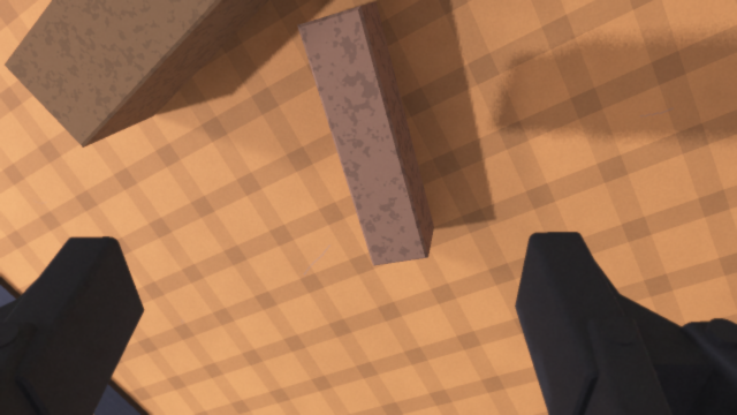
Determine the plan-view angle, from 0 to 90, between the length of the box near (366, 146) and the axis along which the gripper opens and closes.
About 75 deg

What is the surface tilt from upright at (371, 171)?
About 90 deg

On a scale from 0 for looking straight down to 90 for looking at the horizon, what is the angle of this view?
About 27 deg

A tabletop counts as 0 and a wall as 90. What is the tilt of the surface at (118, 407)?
About 0 deg

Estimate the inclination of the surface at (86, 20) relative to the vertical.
About 90 deg

